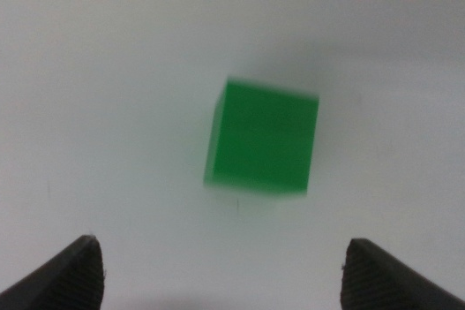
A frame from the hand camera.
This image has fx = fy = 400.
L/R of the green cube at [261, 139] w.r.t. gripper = Right.
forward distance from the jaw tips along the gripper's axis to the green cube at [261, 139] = 9.4 centimeters.
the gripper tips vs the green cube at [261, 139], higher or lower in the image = Lower.
